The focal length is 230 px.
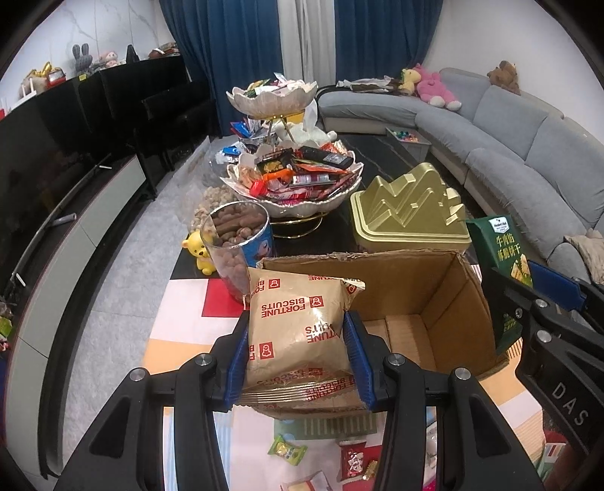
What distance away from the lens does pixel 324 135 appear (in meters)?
0.649

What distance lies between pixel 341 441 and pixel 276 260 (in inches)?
9.53

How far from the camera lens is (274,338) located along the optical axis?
90mm

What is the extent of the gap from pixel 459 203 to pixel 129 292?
1260 millimetres

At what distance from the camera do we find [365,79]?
1.644m

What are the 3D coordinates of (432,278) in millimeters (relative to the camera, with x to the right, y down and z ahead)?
(168, 27, 257)

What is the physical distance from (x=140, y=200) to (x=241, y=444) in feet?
5.611

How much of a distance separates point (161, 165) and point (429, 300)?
6.922 ft

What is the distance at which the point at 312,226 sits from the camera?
1.602ft

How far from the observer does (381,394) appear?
6.0 centimetres

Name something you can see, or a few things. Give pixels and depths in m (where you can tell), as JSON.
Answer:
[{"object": "open cardboard box", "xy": [449, 298], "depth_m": 0.248}, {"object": "green pack", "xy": [502, 257]}, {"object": "two-tier snack bowl", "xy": [294, 181], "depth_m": 0.397}, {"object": "gold mountain-shaped tin", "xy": [407, 212], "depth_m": 0.302}]

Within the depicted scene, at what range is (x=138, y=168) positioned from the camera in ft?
3.912

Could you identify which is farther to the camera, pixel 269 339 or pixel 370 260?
pixel 370 260

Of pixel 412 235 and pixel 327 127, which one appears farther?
pixel 327 127

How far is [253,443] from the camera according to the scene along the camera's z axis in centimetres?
22.5

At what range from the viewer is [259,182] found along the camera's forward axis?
1.319 feet

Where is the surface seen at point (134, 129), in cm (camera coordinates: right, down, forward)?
(-107.1, -82.4, 105.3)

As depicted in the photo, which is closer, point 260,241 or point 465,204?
point 260,241
